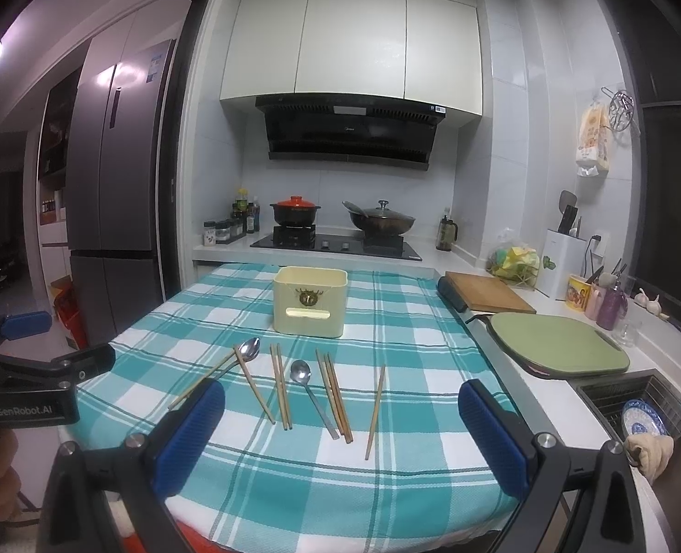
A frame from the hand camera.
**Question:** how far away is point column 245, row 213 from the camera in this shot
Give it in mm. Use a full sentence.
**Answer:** From where the picture was taken, point column 245, row 213 is about 1486 millimeters away.

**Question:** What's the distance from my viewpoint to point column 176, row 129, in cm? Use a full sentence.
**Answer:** Point column 176, row 129 is at a depth of 88.7 centimeters.

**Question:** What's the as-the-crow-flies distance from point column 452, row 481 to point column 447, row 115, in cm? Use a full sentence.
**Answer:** Point column 452, row 481 and point column 447, row 115 sit about 144.9 centimeters from each other.

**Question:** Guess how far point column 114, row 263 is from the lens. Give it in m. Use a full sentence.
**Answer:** Looking through the camera, point column 114, row 263 is about 1.098 meters away.

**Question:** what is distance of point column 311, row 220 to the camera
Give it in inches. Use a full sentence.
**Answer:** The camera sees point column 311, row 220 at a depth of 53.3 inches.

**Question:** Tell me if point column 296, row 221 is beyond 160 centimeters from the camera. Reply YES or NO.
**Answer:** NO

